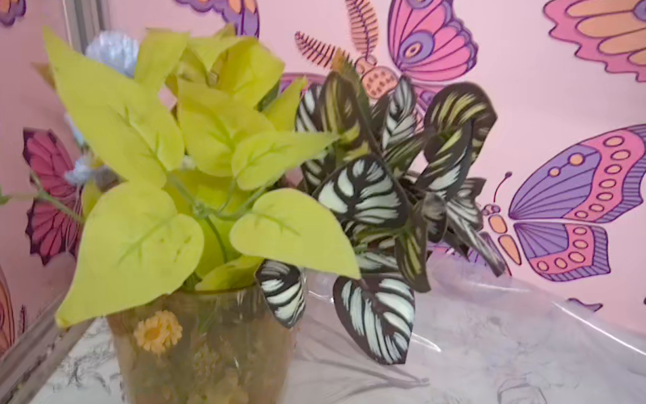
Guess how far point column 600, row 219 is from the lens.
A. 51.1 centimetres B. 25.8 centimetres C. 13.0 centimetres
A.
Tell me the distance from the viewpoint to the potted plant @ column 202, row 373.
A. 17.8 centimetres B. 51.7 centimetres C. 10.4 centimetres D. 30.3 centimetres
D.
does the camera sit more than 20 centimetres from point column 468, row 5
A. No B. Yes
B.
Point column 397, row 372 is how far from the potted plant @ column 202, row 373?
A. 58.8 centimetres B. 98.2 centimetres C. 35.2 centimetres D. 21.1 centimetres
D.
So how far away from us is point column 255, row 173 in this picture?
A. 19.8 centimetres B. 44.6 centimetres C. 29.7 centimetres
A.
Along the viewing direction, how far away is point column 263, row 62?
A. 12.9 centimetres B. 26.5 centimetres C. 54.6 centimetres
B.
